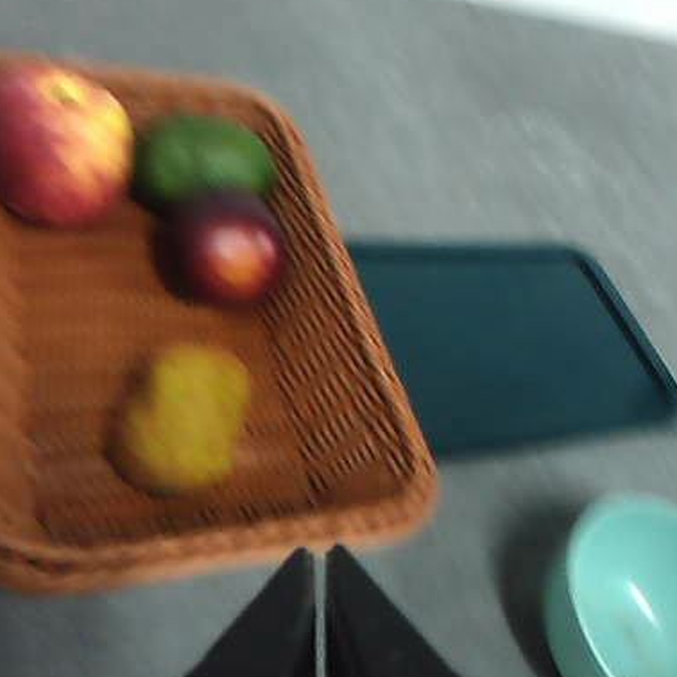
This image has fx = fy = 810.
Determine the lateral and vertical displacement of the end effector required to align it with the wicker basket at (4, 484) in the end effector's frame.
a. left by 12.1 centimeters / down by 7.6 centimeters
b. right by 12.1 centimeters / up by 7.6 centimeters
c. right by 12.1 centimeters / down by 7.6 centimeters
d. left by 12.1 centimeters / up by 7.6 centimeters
a
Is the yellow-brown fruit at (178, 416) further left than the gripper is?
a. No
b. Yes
b
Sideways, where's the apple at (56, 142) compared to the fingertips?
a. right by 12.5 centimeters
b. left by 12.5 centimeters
b
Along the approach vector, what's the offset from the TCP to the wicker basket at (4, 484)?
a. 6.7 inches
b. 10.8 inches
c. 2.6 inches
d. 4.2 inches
a
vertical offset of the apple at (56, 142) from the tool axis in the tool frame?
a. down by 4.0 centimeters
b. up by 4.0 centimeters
b
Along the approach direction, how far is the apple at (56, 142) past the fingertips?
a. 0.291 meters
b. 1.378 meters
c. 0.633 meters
a
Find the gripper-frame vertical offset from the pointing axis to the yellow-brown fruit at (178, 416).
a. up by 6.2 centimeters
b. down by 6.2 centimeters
b
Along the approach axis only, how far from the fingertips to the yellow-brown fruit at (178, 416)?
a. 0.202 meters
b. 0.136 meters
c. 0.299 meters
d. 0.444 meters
a
